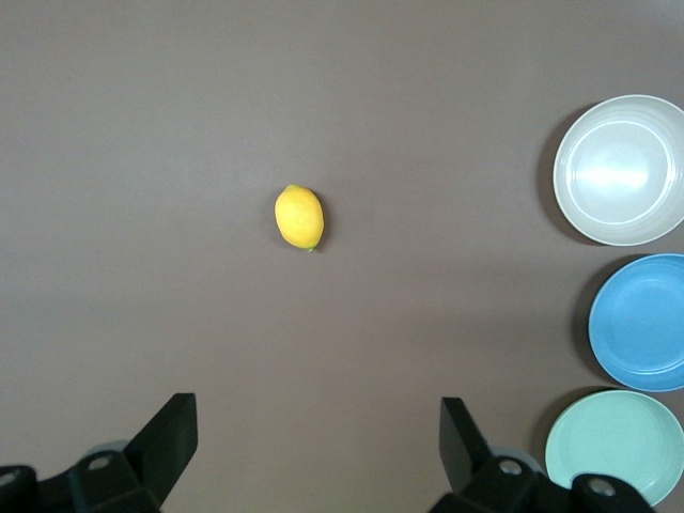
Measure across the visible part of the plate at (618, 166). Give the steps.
Physical size ≈ 19.6 cm
Edges: (618, 97), (618, 245)
Size in the image = 245 - 97 = 148 px
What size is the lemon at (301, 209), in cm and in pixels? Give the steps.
Physical size ≈ 7.4 cm
Edges: (290, 242), (308, 190)
Size in the image = sqrt((308 - 290)^2 + (242 - 190)^2) = 55 px
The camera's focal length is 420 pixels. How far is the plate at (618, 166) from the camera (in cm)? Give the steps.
Depth = focal length * physical size / size in the image = 420 * 19.6 / 148 = 55.6 cm
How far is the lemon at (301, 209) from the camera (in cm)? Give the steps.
Depth = focal length * physical size / size in the image = 420 * 7.4 / 55 = 56.5 cm
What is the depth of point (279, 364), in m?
0.62
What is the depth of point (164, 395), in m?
0.64
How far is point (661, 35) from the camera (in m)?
0.55
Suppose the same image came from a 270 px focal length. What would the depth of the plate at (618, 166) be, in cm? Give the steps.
Depth = focal length * physical size / size in the image = 270 * 19.6 / 148 = 35.8 cm
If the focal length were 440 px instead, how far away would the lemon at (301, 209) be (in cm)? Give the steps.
Depth = focal length * physical size / size in the image = 440 * 7.4 / 55 = 59.2 cm
